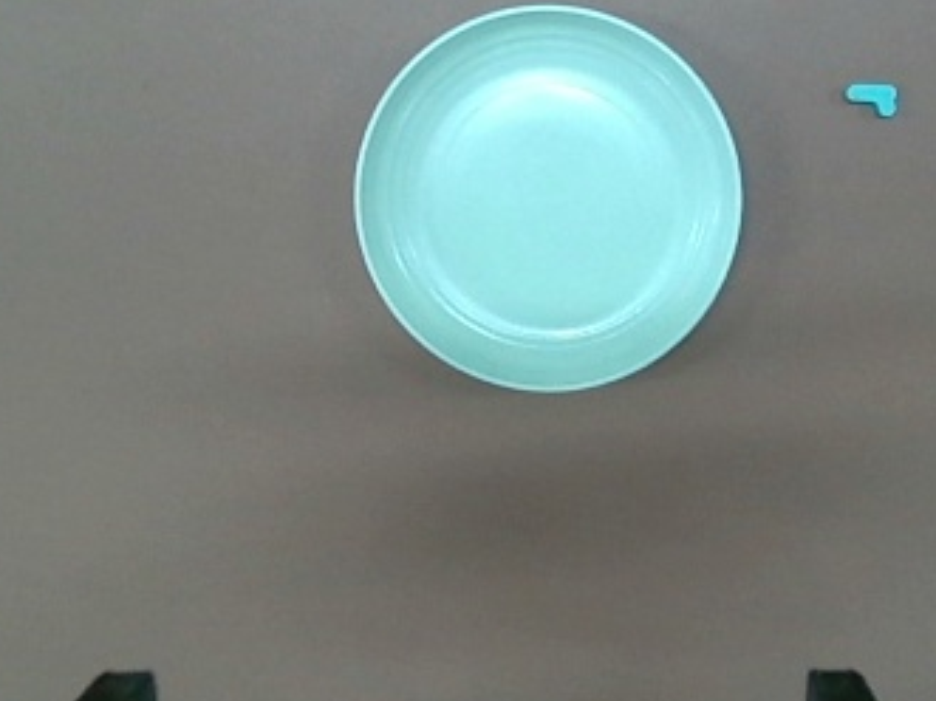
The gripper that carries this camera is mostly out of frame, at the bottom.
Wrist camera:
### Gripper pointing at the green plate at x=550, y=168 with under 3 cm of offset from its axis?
no

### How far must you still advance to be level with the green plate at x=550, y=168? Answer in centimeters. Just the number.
41.8

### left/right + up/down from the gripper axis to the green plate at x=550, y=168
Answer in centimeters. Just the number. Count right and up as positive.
0.7, 8.5

